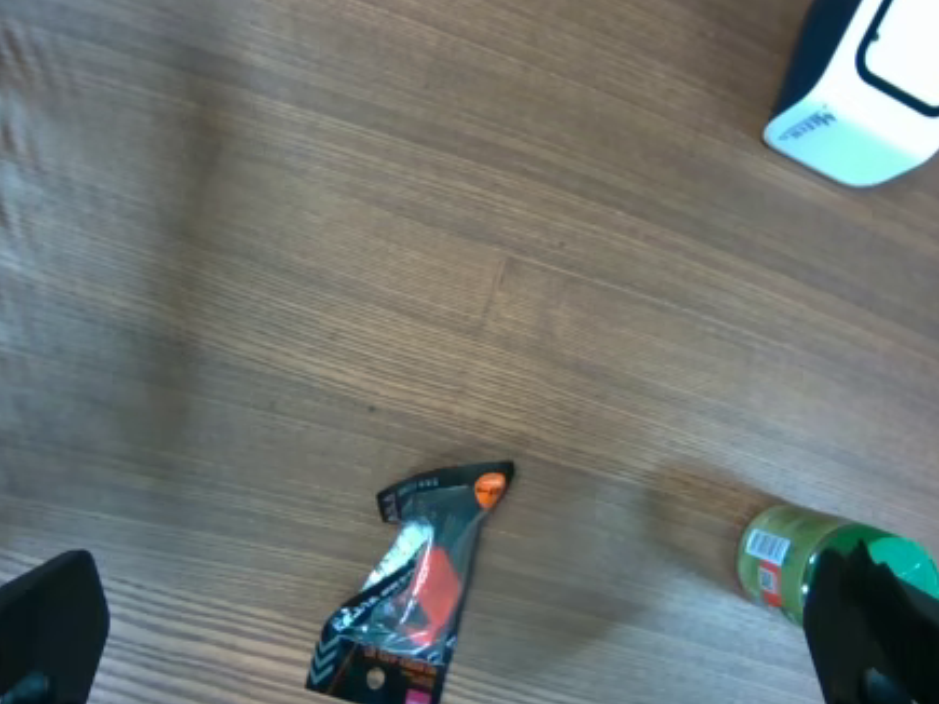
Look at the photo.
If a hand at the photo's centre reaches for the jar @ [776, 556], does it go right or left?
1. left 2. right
2.
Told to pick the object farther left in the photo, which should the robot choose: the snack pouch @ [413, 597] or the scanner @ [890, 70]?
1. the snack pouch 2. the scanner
1.
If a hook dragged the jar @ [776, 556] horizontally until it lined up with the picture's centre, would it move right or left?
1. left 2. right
1.
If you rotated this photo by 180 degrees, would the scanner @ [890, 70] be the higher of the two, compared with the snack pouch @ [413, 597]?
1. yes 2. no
2.
